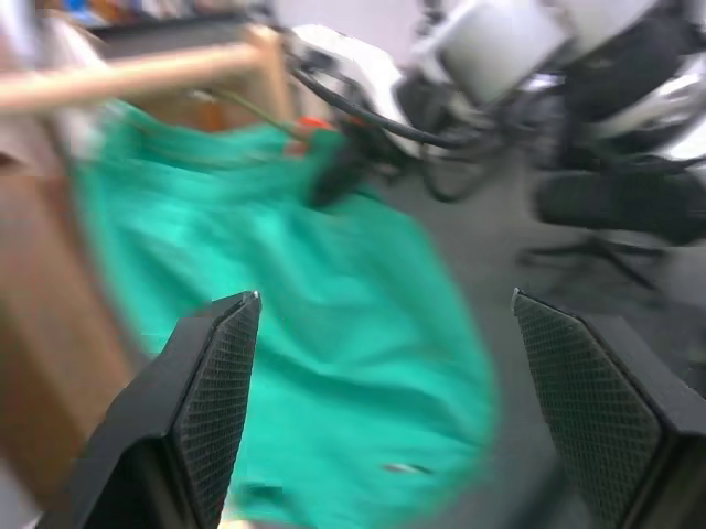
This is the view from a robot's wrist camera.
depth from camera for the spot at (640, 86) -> 266 mm
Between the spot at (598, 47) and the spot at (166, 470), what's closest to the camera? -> the spot at (166, 470)
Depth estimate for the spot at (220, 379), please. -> 76 mm
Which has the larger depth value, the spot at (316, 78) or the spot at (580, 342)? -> the spot at (316, 78)
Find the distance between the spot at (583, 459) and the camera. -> 79 mm
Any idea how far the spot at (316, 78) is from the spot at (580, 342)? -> 256 mm
